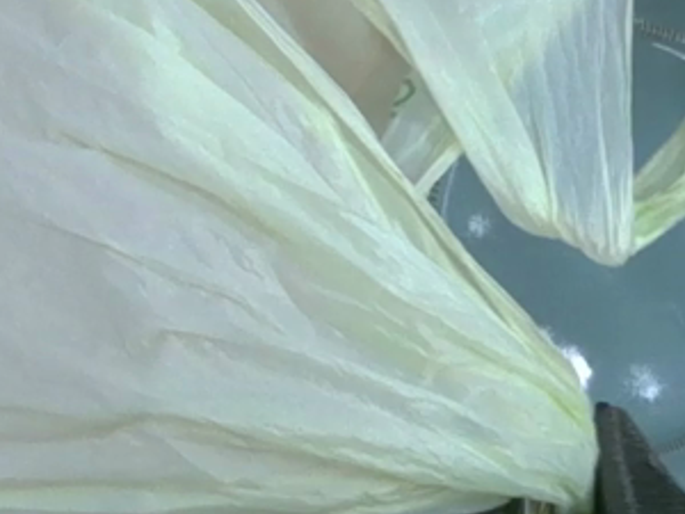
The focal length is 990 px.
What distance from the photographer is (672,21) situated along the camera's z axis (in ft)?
1.230

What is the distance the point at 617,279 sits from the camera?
37.9cm

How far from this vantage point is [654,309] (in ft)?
1.258

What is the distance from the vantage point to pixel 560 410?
0.125m

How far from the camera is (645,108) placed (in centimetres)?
37.9

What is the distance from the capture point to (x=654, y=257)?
38.3 cm
